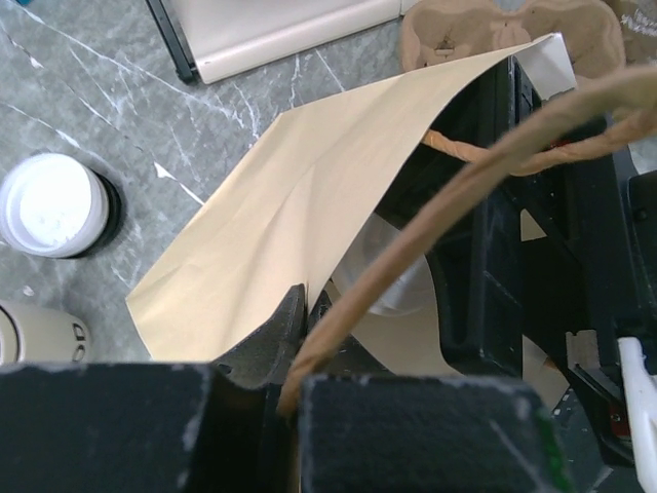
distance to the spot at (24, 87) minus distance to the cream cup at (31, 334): 6in
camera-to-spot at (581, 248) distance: 4in
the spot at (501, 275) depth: 4in
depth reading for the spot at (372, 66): 18in
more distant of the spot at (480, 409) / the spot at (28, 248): The spot at (28, 248)
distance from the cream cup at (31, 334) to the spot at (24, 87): 12in
